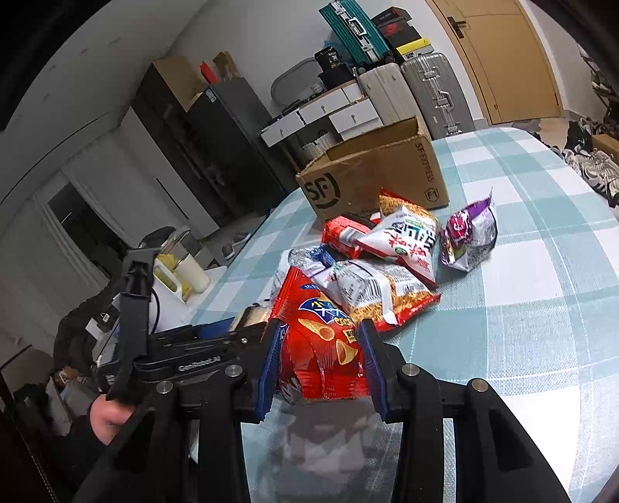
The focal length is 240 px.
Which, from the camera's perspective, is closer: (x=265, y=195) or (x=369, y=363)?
(x=369, y=363)

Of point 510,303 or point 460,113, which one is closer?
point 510,303

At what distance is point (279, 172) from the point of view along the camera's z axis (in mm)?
2088

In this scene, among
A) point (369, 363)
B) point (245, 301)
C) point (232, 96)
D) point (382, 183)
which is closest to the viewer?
point (369, 363)

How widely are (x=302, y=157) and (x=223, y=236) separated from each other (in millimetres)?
1404

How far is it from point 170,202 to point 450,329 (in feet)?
11.721

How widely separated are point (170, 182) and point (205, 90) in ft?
4.848

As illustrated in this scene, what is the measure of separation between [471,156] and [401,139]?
0.448ft

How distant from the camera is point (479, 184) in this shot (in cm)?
26.9

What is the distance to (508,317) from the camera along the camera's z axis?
0.138 meters

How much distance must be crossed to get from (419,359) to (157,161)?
134.25 inches

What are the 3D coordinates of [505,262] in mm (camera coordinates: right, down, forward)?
(172, -5, 172)

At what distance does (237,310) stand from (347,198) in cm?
24.3

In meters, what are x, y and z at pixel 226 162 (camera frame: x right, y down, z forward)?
(-0.956, -1.074, 2.130)

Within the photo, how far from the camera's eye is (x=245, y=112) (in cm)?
178.4

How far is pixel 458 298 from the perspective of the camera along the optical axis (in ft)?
0.589

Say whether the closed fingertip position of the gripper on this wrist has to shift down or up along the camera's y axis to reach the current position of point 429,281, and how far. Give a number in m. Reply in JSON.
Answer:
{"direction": "up", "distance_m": 0.024}

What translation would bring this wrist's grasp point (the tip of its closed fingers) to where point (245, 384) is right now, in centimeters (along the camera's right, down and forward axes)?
(-2.7, 0.3, -5.8)

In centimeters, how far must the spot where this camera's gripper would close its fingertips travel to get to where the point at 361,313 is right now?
4.6

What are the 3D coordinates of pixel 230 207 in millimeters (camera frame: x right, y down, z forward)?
(-1077, -727, 2654)

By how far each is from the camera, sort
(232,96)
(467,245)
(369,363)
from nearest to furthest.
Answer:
(369,363)
(467,245)
(232,96)

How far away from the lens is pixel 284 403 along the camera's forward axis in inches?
7.56

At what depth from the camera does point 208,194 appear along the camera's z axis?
8.445ft

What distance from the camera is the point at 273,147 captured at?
2.008 metres

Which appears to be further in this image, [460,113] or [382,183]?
[460,113]

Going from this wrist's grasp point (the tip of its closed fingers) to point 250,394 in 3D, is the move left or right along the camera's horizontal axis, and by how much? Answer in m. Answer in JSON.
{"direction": "left", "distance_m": 0.024}

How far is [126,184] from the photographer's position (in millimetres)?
2349
